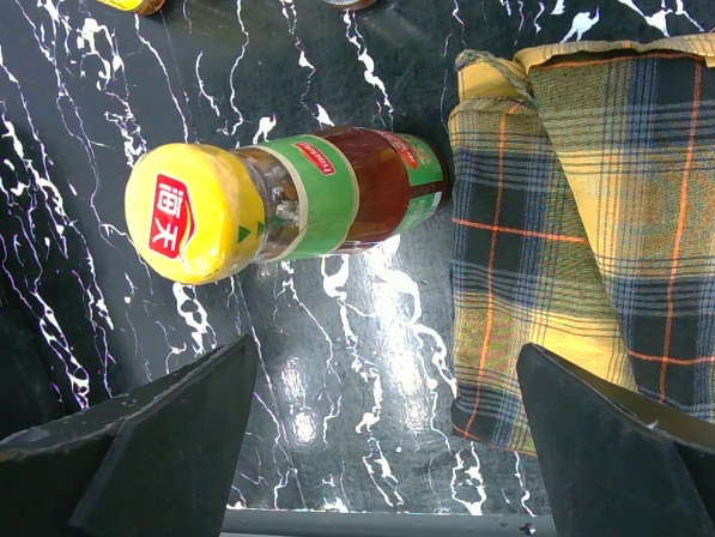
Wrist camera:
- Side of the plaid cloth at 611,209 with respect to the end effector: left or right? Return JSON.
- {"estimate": "right"}
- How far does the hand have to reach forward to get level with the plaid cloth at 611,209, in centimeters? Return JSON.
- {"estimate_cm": 7.8}
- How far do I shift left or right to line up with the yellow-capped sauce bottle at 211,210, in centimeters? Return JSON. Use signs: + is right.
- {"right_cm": -3.7}
